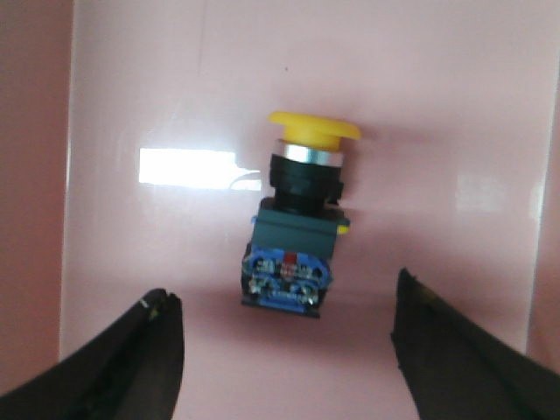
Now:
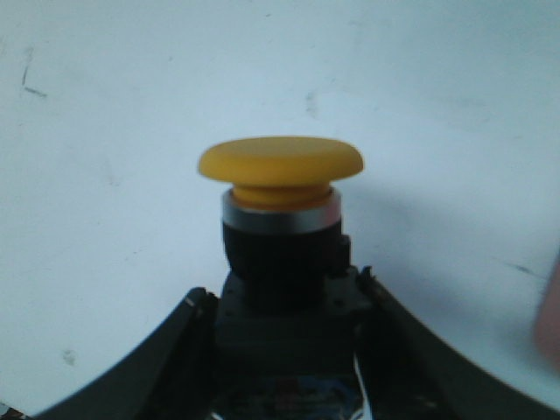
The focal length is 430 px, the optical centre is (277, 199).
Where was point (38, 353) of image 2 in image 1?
out of view
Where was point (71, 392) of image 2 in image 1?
out of view
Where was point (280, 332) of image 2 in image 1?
moved
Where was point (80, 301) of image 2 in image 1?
out of view
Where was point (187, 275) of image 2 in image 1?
out of view
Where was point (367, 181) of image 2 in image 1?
out of view
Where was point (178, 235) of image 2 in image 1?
out of view
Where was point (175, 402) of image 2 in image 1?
on the gripper
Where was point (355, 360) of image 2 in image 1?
on the gripper
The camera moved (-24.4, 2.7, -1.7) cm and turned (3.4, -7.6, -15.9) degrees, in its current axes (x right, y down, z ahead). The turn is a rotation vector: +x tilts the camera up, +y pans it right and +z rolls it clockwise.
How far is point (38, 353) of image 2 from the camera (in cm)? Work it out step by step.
Same point in image 1: out of view, so can't triangulate
Depth by eye ≈ 28.0 cm
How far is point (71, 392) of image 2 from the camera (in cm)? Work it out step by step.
Same point in image 1: out of view, so can't triangulate
Depth by eye ≈ 27.6 cm
